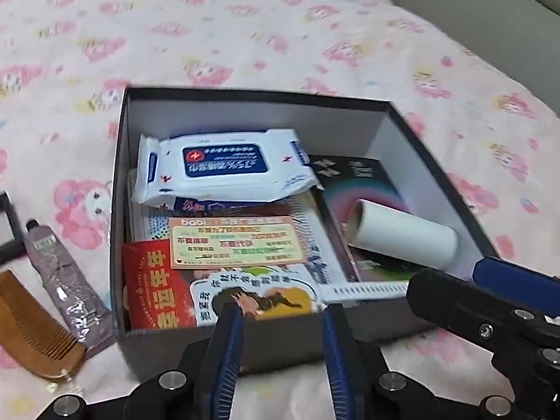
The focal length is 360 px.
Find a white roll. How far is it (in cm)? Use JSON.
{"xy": [375, 228], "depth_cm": 29.5}
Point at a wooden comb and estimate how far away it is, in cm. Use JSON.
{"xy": [22, 325], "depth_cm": 22.1}
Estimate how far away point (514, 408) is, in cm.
6.1
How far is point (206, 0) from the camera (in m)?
0.759
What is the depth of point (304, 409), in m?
0.250
